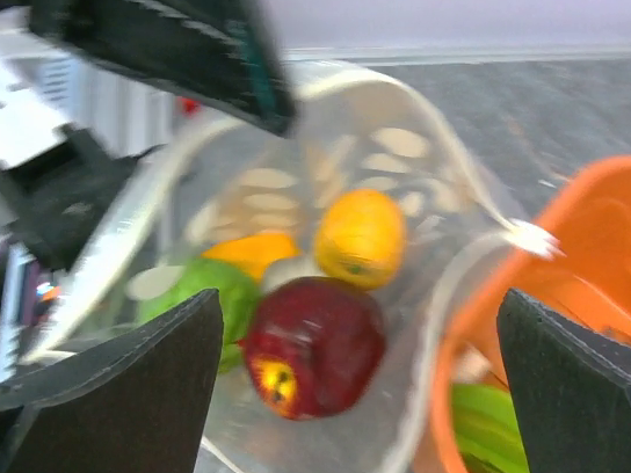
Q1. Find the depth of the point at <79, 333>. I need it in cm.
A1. 17.3

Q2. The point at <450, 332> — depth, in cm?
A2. 25.4

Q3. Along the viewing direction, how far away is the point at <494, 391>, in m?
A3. 0.352

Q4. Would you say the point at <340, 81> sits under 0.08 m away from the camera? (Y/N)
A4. N

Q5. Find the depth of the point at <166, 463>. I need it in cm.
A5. 10.9

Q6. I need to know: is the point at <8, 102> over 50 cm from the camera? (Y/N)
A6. N

